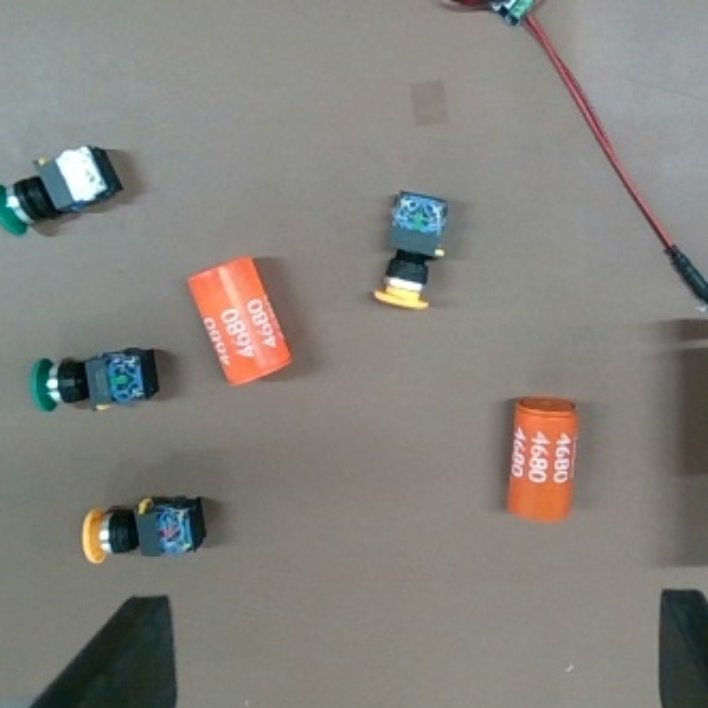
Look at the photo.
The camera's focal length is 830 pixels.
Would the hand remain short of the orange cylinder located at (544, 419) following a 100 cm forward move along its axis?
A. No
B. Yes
A.
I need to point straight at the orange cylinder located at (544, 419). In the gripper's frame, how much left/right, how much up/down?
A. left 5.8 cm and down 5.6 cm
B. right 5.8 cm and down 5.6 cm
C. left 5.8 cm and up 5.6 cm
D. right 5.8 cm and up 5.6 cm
B.
